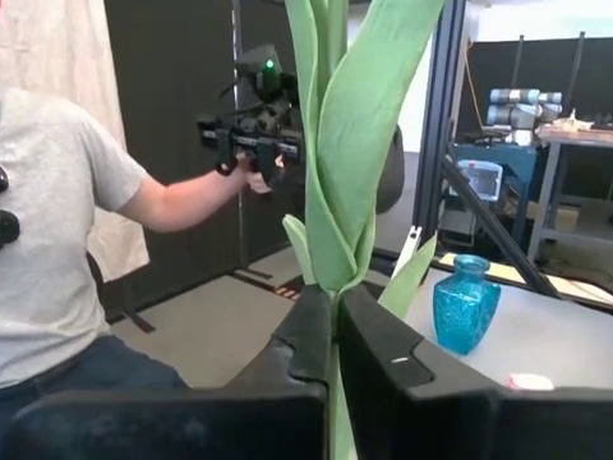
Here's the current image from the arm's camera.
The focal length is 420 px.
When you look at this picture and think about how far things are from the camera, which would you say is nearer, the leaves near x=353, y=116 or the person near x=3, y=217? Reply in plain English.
Weighing the leaves near x=353, y=116 against the person near x=3, y=217 for camera distance, the nearer is the leaves.
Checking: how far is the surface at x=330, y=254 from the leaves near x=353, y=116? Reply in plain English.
The estimated distance from the leaves near x=353, y=116 to the surface at x=330, y=254 is 3.5 cm.
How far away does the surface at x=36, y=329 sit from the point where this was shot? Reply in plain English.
Relative to the camera, the surface at x=36, y=329 sits at a depth of 65.0 cm.
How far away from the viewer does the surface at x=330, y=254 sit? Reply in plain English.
The camera is separated from the surface at x=330, y=254 by 10.7 cm.
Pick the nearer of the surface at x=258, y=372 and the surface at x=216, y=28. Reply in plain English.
Weighing the surface at x=258, y=372 against the surface at x=216, y=28 for camera distance, the nearer is the surface at x=258, y=372.
